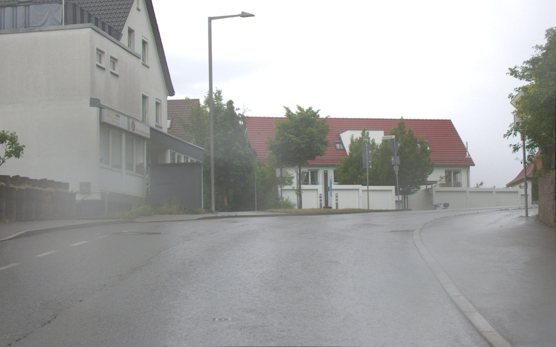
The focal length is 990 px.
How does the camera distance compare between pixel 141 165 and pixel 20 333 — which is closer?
pixel 20 333

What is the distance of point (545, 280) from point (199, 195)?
97.5 feet

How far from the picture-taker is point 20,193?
23.4 metres

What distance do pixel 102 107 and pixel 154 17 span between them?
12426 mm

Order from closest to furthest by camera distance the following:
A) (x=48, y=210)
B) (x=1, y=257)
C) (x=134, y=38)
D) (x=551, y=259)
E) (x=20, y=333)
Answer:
(x=20, y=333), (x=551, y=259), (x=1, y=257), (x=48, y=210), (x=134, y=38)

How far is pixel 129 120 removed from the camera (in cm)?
3774

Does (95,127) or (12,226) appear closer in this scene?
(12,226)

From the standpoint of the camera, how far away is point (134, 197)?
38.5 metres

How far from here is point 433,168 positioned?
7254cm

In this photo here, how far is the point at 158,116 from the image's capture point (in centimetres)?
4752

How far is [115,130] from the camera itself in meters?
37.2

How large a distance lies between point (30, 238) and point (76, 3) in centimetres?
2113

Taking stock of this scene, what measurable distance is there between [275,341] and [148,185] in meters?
32.8

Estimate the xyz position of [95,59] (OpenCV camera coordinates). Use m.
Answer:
(-6.56, -4.01, 36.13)

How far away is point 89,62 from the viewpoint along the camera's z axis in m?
36.1

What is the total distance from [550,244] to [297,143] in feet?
95.9

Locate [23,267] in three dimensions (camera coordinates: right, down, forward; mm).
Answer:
(-3329, 1270, 13054)

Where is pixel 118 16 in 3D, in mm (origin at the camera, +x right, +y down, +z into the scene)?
(-6945, -6711, 43736)

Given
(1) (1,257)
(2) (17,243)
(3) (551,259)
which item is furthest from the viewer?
(2) (17,243)

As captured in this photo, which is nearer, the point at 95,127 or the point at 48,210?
the point at 48,210

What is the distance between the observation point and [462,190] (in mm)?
77172

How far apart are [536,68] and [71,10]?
18650 millimetres

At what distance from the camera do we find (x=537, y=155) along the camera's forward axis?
64.2 ft
